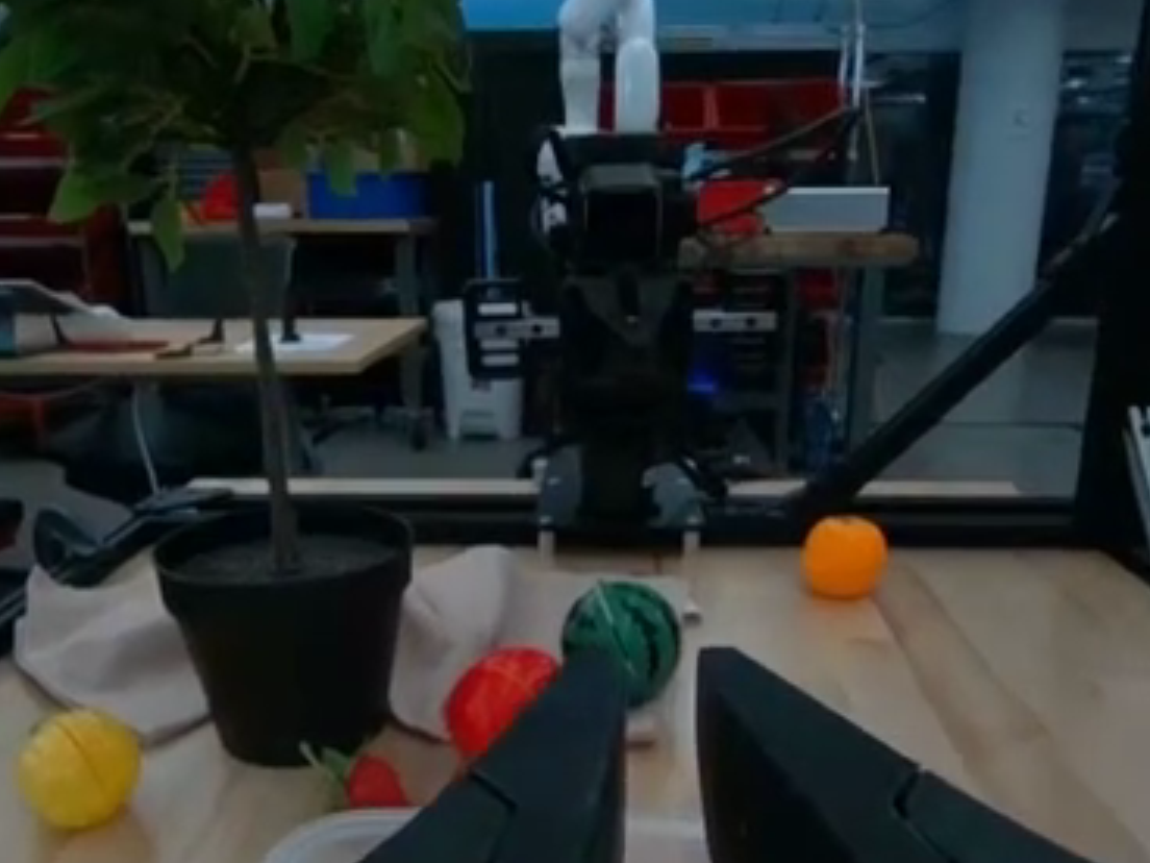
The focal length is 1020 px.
To turn away from the potted plant, should the wrist camera pan right or left?
right
If the wrist rolled 180 degrees so the camera is upside down, would the red fruit at pixel 510,673 show up to the left or right of the potted plant?
left
If the robot visits the yellow fruit at pixel 79,755 first and then the red fruit at pixel 510,673, which way does it travel between them, left or right?
right
Which side of the image has the yellow fruit at pixel 79,755 in it, left or right?
left
In a y-up frame laid over the photo, is the y component of the offset vector from the yellow fruit at pixel 79,755 toward the potted plant positive or negative?
positive
